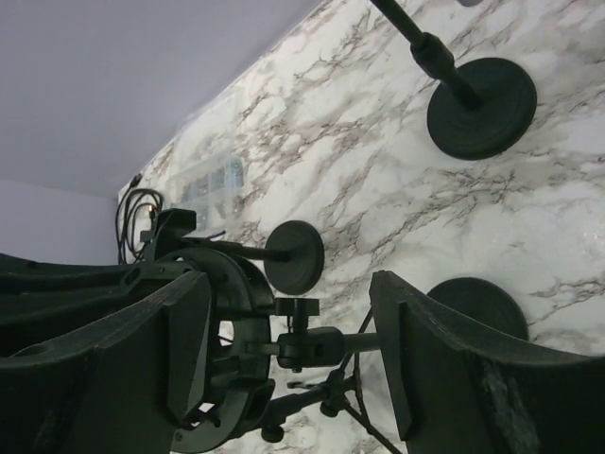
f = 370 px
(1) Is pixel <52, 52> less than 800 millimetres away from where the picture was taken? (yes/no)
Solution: yes
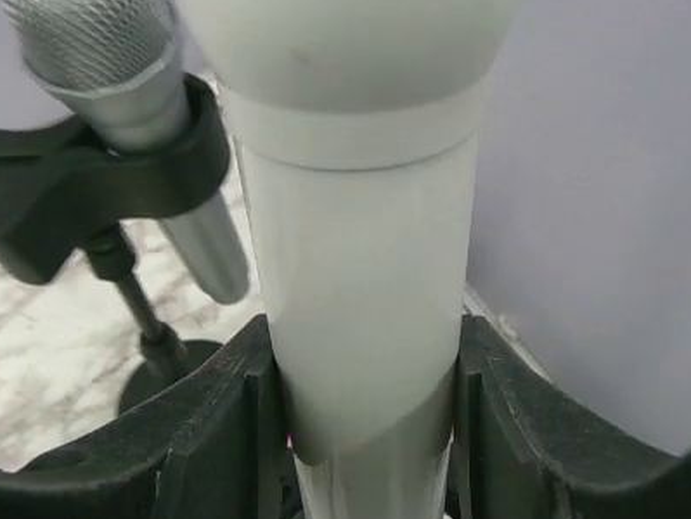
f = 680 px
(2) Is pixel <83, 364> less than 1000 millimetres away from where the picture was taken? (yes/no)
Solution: yes
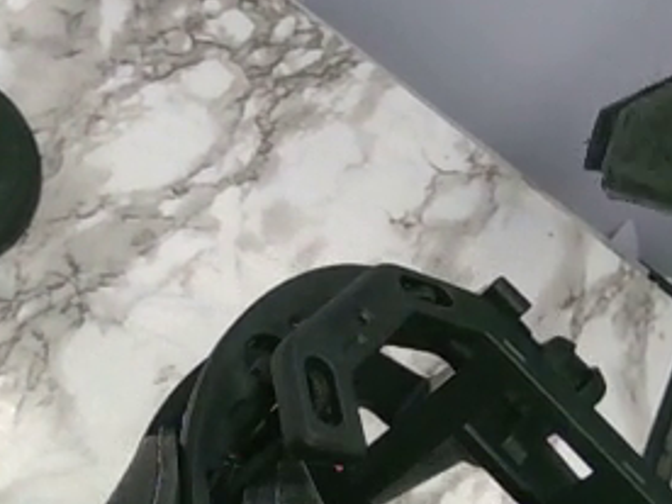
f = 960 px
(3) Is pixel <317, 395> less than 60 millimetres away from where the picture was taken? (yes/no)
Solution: no
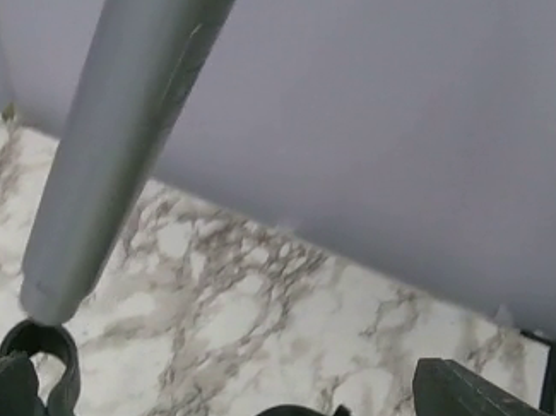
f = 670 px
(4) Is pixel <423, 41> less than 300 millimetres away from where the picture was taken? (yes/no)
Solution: no
